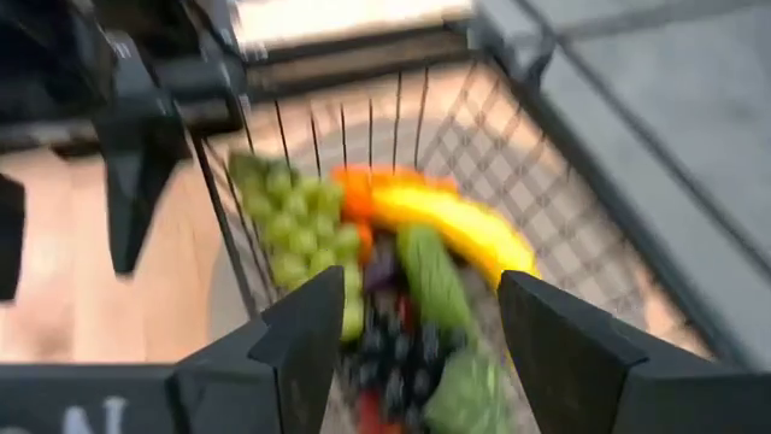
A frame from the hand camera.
> What is the depth gap between the gripper fingertips and the yellow banana at pixel (458, 223), along the approach direction only?
Options: 5.1 cm | 9.7 cm | 34.6 cm | 18.3 cm
18.3 cm
> Is the cucumber at pixel (429, 271) on the gripper's line, within 3.4 cm?
Options: Yes | No
No
> Sighting down the gripper, is the yellow banana at pixel (458, 223) within 3 cm of that line?
Options: Yes | No
No
> Distance the end effector must still advance to draw level with the cucumber at pixel (429, 271)?
Options: 7.7 cm | 14.6 cm
14.6 cm
